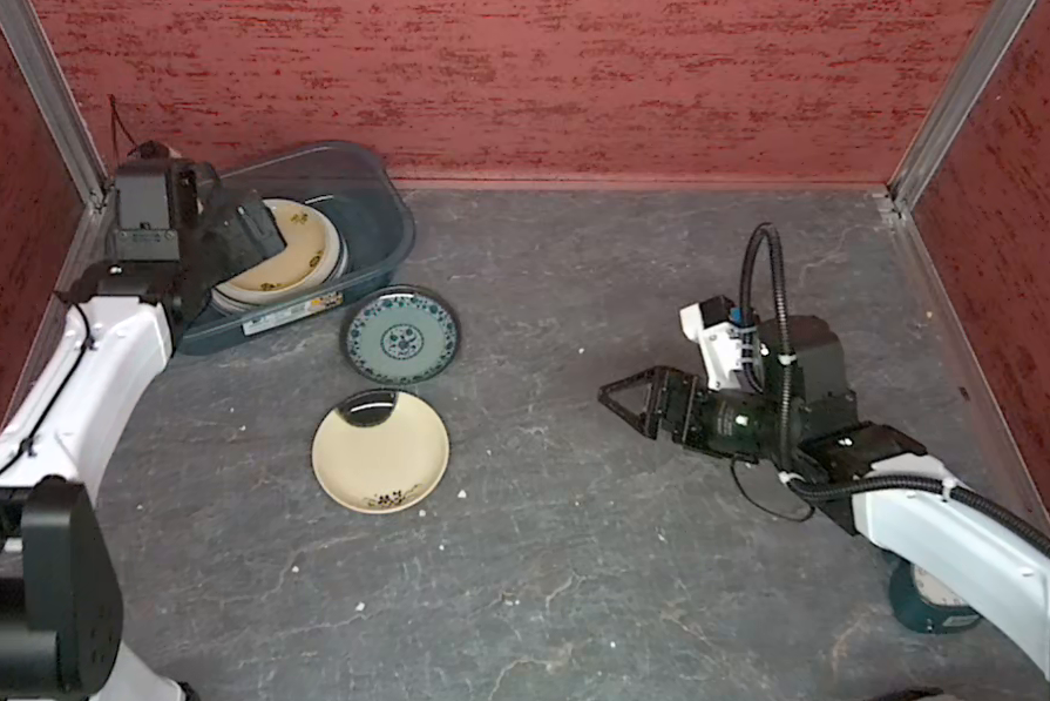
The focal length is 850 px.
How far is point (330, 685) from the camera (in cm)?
81.4
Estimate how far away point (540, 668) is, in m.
0.83
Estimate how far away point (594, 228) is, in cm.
120.0
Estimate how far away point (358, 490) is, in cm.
93.0
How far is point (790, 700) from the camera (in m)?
0.81
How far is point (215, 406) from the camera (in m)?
1.00
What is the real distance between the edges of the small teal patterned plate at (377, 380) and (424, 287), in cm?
14.0
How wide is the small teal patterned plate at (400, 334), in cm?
15.1
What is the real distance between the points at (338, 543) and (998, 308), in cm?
87.3
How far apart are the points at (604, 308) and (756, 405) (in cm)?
37.7
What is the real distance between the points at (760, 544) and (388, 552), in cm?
39.7
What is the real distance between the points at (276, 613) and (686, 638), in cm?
41.1
